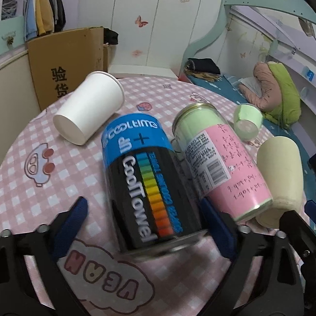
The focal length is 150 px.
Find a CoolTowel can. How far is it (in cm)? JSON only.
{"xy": [143, 182], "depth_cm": 8.9}
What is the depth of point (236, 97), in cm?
111.8
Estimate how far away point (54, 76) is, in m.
0.711
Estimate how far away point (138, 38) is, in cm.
112.9
